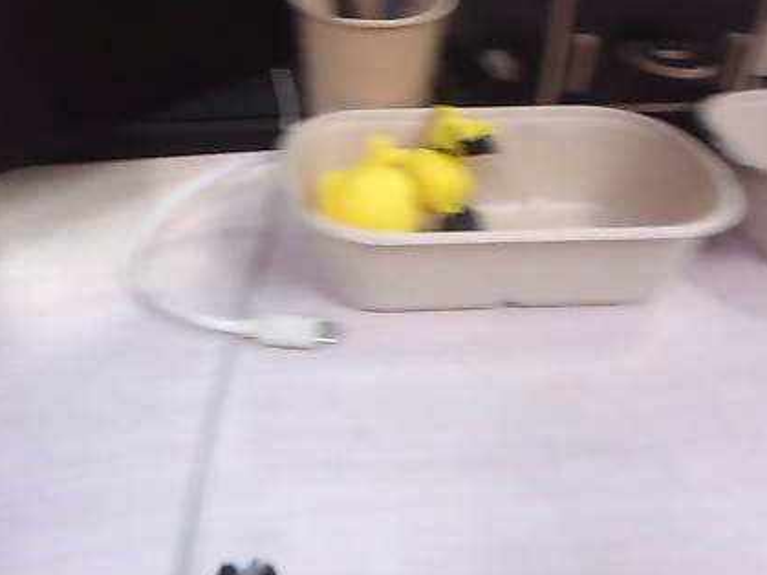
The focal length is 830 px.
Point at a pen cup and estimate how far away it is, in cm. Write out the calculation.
Pixel: (359, 65)
Edges: (301, 46), (441, 35)
Apparent size = sqrt((441 - 301)^2 + (46 - 35)^2) = 140 px
True size: about 6.6 cm
Depth = focal length * true size / apparent size = 830 * 6.6 / 140 = 39.1 cm
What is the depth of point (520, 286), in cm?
33.1
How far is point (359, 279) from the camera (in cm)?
32.5
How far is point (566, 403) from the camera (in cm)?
30.2
